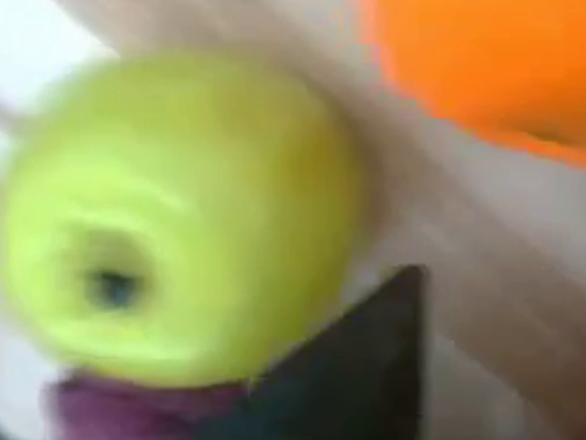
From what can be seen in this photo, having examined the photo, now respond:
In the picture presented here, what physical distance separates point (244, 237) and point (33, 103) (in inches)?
4.40

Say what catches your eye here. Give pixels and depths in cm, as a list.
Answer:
- green apple [177, 211]: 13.8 cm

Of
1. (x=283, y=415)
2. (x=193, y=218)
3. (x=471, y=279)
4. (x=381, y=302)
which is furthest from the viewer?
(x=471, y=279)

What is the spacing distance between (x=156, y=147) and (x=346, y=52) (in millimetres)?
62

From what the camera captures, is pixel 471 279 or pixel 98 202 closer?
pixel 98 202

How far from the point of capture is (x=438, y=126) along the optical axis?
0.585 feet

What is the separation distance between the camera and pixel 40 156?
14.6 centimetres

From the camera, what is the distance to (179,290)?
14.1cm

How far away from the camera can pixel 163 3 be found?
7.75 inches

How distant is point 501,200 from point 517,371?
48mm

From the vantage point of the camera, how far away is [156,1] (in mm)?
197

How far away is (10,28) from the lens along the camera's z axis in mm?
219

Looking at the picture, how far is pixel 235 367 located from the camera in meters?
0.148

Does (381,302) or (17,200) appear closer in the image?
(381,302)

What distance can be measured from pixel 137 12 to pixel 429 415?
0.435ft

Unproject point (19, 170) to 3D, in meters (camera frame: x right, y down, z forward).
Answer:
(-0.048, -0.009, 0.149)

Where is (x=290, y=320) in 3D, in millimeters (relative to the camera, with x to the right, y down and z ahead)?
(0, 19, 149)

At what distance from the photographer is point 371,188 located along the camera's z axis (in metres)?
0.192
